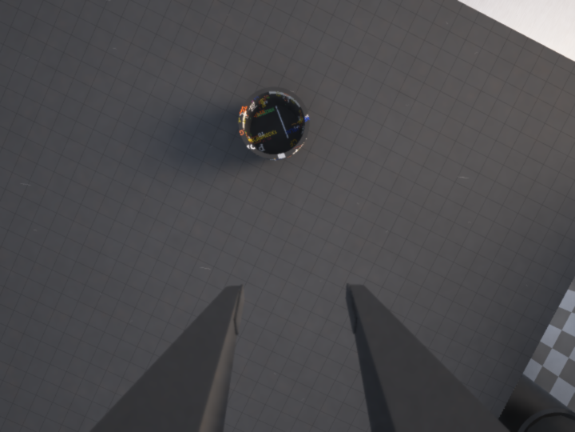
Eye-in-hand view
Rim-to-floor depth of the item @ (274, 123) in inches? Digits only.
1.5
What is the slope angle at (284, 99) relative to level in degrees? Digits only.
86
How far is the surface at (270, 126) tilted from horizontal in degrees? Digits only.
0
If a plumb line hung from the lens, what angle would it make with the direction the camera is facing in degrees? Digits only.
4
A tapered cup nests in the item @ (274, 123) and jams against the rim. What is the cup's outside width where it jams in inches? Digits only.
2.4
